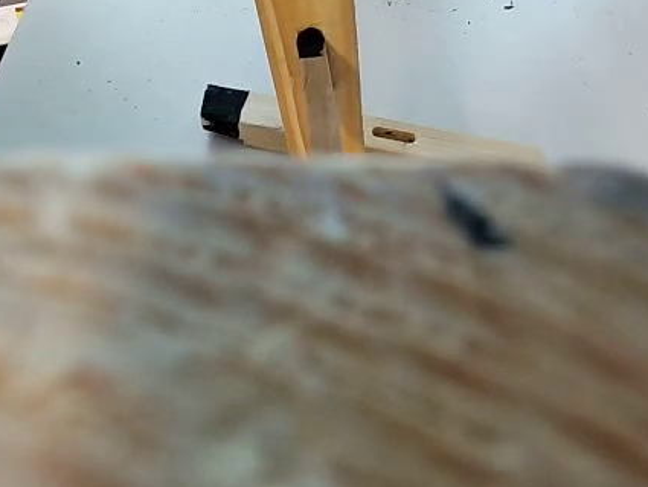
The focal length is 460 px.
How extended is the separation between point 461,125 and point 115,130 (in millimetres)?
243

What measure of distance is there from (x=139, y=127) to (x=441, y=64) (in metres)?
0.24

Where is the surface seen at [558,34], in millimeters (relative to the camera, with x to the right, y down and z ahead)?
(221, -197, 415)

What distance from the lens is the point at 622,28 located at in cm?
42.9

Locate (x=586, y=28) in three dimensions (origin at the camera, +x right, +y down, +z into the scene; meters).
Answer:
(0.253, -0.208, 0.423)

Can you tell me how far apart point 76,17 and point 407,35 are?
0.26 meters

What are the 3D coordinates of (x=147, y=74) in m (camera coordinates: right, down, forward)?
(-0.126, -0.122, 0.341)

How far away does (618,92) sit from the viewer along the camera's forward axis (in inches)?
15.00

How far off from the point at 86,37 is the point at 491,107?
0.31 m

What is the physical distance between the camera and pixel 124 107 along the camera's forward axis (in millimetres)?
324

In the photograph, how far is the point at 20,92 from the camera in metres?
0.32

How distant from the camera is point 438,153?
11.94 inches

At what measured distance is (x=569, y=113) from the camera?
362 millimetres

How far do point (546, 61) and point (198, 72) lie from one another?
295 mm

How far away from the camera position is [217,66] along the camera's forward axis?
0.35m

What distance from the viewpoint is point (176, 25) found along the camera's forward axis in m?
0.37

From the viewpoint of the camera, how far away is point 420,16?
0.41 meters

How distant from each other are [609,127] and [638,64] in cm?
10.1
